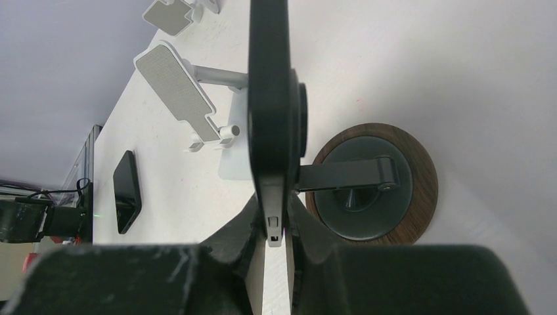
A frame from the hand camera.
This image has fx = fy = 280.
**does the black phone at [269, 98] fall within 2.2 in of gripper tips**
nope

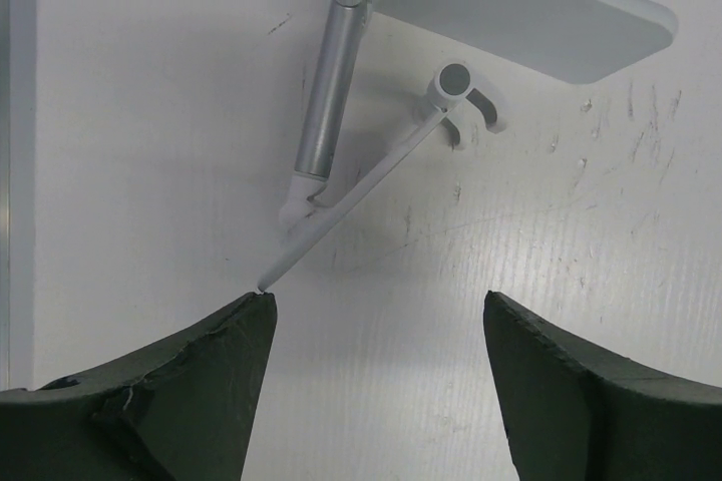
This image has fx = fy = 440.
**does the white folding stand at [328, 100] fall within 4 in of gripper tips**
yep

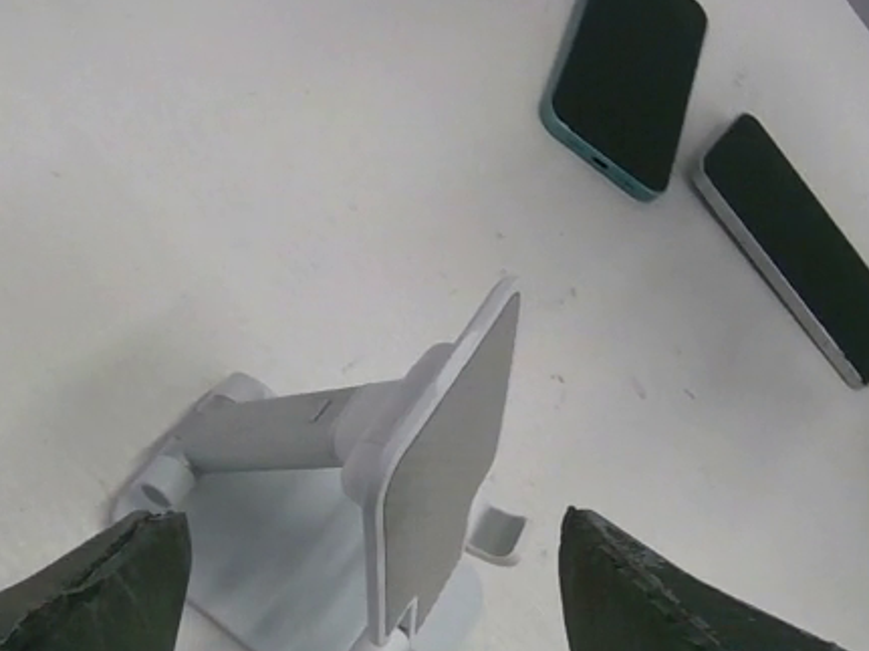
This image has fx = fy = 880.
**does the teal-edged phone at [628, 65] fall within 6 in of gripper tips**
nope

